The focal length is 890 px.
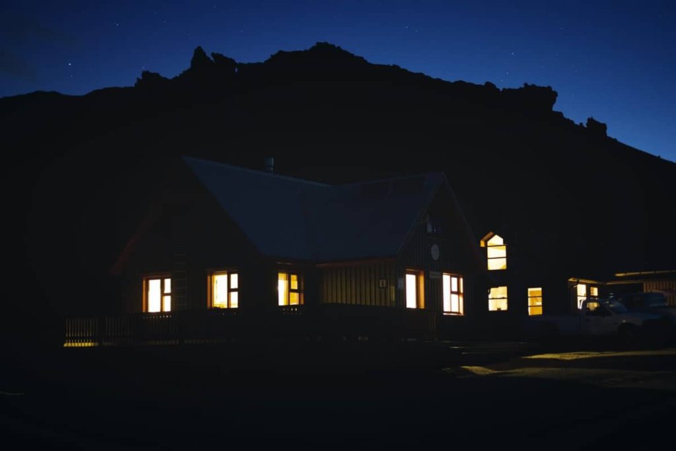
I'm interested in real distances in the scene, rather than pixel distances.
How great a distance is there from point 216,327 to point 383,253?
947 cm

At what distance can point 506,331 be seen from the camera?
3934cm

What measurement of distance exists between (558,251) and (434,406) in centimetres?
4179

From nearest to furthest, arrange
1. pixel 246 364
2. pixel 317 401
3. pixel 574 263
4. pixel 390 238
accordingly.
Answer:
pixel 317 401 → pixel 246 364 → pixel 390 238 → pixel 574 263

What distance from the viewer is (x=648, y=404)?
632 inches

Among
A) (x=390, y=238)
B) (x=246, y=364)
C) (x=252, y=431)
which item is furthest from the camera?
(x=390, y=238)

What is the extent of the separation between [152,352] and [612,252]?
37.6 m

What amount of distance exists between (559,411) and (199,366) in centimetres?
1381

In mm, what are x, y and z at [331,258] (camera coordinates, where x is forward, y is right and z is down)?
(36656, -285, 1357)

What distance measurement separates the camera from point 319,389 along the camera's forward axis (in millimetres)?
21625

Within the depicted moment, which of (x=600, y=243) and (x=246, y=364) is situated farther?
(x=600, y=243)

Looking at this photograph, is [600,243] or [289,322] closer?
[289,322]

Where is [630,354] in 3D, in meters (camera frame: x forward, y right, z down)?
(28.05, 9.19, 4.07)

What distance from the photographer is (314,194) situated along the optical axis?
41938mm

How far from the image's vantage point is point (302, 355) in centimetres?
2447

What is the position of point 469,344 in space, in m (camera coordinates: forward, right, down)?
(32.88, 4.83, 4.38)

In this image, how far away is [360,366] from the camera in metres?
24.3

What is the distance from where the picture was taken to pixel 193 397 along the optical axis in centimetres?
1964

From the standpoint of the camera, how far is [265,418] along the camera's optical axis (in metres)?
15.5

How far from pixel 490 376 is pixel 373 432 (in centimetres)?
948

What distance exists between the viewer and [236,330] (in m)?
27.1

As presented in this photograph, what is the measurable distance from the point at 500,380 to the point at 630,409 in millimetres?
5666

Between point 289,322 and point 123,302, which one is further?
point 123,302
